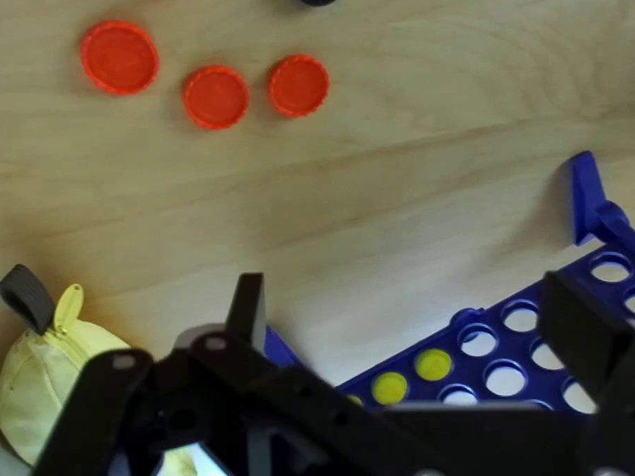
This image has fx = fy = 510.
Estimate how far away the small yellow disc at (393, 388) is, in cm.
35.0
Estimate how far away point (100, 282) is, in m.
0.304
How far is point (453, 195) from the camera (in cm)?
35.4
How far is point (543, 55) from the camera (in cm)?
30.2
